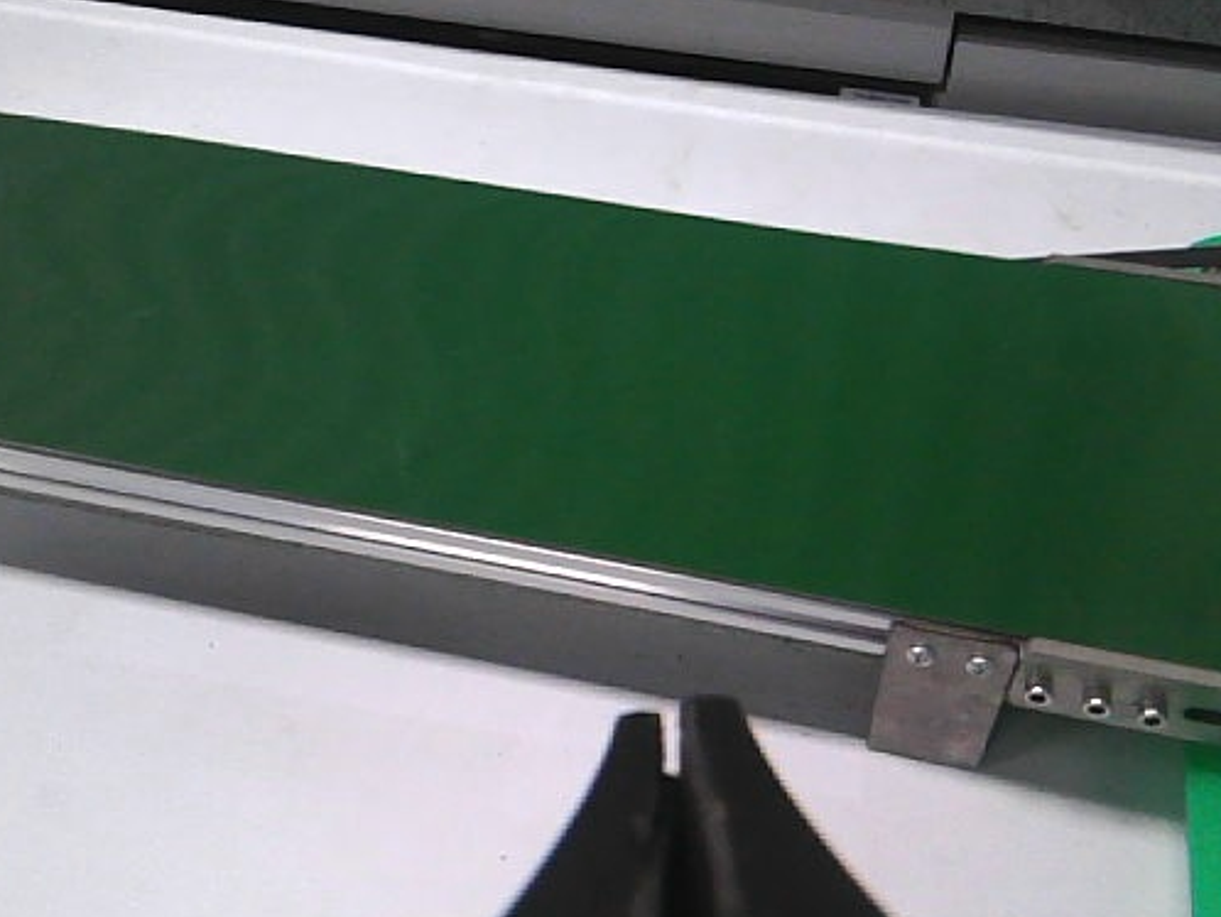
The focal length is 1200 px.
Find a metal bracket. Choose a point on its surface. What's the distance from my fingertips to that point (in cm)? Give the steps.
Where the fingertips would meet: pixel (697, 800), depth ≈ 11.7 cm
Metal bracket: pixel (945, 675), depth ≈ 32.3 cm
Forward = object depth - fingertip depth = 32.3 - 11.7 = 20.6 cm
Right of the fingertips ≈ 7.1 cm
Down from the fingertips ≈ 2.3 cm
Straight-line distance = sqrt(forward^2 + right^2 + down^2) = sqrt(20.6^2 + 7.1^2 + 2.3^2) = 21.9 cm
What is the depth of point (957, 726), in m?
0.342
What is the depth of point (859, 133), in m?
0.556
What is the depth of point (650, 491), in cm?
34.2
